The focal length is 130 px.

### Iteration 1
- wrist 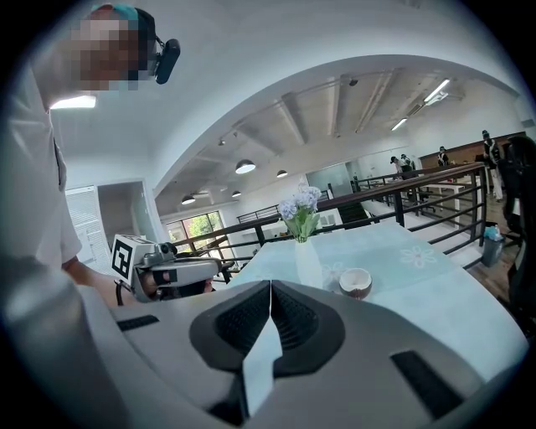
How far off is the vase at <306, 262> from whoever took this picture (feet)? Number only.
1.1
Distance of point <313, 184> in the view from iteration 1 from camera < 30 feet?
Yes

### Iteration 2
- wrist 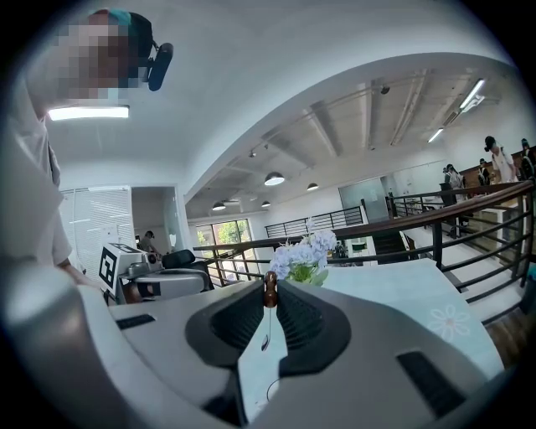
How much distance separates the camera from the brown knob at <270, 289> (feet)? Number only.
0.3
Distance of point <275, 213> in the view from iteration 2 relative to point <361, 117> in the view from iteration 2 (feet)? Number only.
18.5
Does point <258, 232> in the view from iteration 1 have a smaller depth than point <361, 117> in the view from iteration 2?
Yes
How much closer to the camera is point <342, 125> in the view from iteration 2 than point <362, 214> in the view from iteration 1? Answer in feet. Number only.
4.1
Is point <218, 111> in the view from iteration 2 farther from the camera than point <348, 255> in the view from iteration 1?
Yes
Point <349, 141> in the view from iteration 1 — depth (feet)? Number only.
15.7
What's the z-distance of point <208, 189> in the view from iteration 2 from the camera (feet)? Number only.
17.0
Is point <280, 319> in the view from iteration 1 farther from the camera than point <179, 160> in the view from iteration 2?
No
